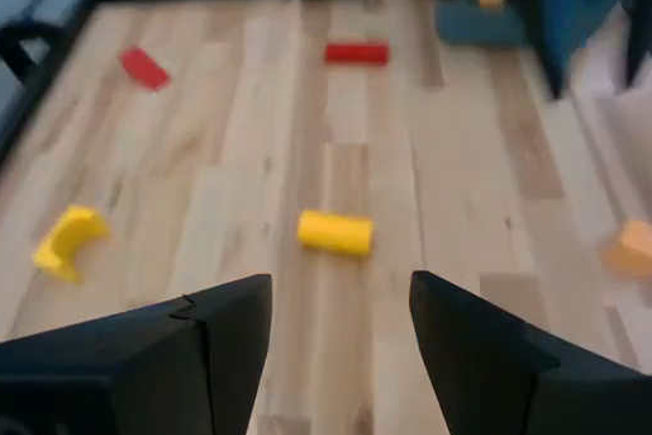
Input: Would choosing the yellow cylinder @ (329, 232) be an error if the request was for whichever of the yellow cylinder @ (329, 232) and the yellow block @ (82, 226) is further left in the image?
Output: yes
Input: Sweeping the gripper from the image's right edge toward its left edge, which object does it meet first, the yellow block @ (82, 226) or the red bar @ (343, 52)?
Output: the red bar
Input: If you index the photo as a matrix with rows counted from the top, does the yellow block @ (82, 226) sit in a later row than the red bar?
Output: yes
